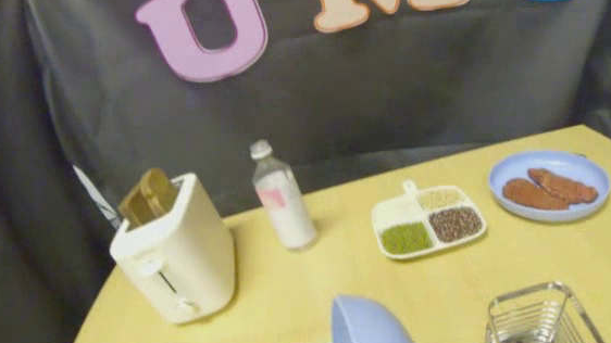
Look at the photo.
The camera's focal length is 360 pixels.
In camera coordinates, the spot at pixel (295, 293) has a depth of 48.3 centimeters.
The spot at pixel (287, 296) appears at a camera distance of 48.1 centimeters.
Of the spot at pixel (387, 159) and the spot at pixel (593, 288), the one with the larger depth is the spot at pixel (387, 159).
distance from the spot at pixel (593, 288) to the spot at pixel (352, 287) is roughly 32.4 centimeters
